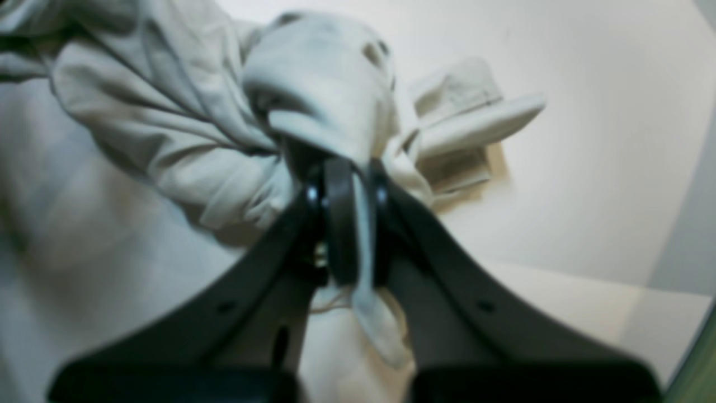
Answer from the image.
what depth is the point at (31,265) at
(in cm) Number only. 18.6
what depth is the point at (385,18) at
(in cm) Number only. 21.7
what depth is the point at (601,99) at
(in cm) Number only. 24.8
